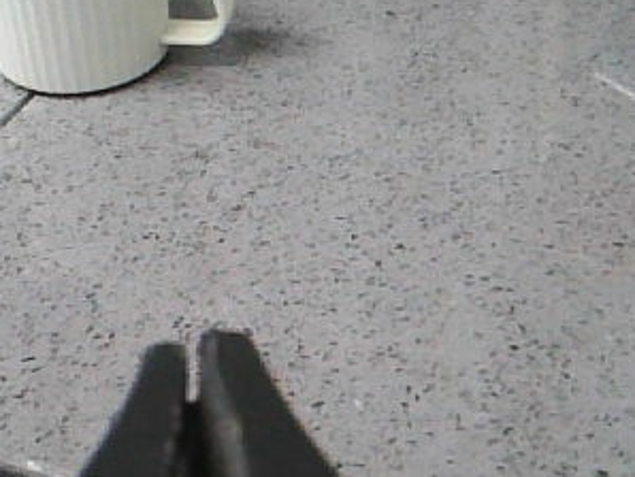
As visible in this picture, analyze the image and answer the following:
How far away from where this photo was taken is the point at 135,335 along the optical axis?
1.014ft

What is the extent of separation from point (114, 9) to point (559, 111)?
0.172m

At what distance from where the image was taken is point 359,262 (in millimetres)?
335

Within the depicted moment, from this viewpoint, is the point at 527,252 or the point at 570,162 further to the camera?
the point at 570,162

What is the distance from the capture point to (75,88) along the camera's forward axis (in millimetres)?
412

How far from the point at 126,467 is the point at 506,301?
0.809 ft

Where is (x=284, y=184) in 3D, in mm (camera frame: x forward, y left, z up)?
(367, 11, 19)

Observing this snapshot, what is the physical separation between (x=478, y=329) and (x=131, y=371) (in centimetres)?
10.0

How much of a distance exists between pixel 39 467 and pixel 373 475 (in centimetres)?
8.5

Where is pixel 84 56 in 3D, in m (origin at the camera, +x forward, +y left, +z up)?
(0.402, 0.091, 0.071)

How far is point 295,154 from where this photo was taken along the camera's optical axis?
15.04 inches

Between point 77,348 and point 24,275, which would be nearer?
point 77,348

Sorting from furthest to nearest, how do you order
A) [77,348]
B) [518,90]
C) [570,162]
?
[518,90]
[570,162]
[77,348]

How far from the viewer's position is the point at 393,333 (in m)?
0.311

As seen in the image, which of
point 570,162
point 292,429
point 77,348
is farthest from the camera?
point 570,162

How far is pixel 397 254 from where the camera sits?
33.8 centimetres

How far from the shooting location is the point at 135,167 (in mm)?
376

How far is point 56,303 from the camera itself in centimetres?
31.9

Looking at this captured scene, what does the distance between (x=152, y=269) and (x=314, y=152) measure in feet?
0.274

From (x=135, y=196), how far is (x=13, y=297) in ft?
0.197

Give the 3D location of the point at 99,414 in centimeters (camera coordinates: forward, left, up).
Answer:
(28.6, 5.9, -4.8)

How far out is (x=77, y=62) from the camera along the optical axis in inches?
15.89

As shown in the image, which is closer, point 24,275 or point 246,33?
point 24,275
